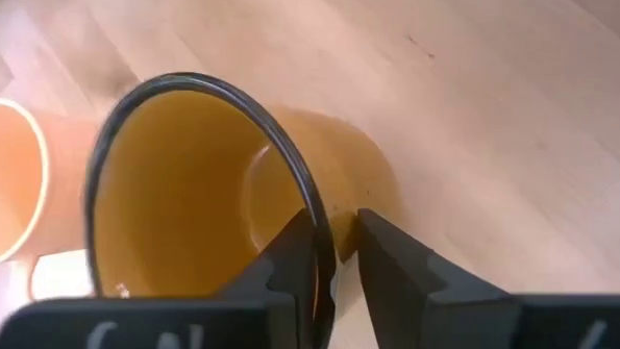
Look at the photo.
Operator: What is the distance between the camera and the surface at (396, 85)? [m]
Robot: The depth is 0.209 metres.
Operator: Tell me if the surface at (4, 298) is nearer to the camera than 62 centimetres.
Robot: Yep
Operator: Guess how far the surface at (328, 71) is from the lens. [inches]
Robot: That's 8.8 inches.
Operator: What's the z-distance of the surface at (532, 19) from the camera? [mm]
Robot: About 192 millimetres.
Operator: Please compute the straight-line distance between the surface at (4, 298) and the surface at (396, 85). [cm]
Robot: Around 34.9 centimetres.
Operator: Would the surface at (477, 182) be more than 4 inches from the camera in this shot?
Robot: Yep
